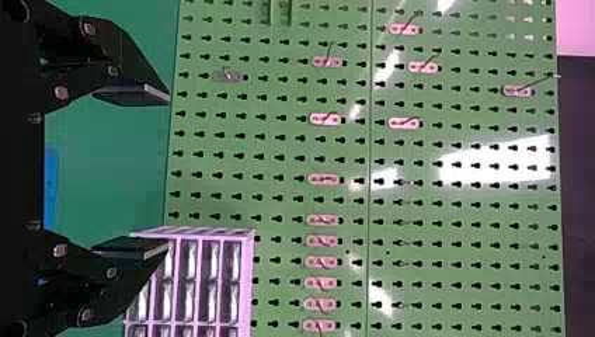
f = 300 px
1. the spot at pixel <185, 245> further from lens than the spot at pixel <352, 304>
No
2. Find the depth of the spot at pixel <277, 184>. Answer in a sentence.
The spot at pixel <277, 184> is at a depth of 0.74 metres.
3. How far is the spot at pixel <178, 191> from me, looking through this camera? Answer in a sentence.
From where the picture was taken, the spot at pixel <178, 191> is about 0.75 metres away.
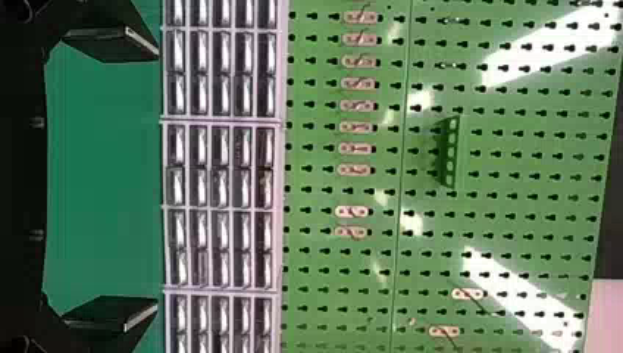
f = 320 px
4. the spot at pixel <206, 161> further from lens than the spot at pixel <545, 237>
No
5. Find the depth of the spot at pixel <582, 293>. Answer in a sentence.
The spot at pixel <582, 293> is at a depth of 0.78 metres.
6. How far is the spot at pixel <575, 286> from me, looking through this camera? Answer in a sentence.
From where the picture was taken, the spot at pixel <575, 286> is about 0.78 metres away.
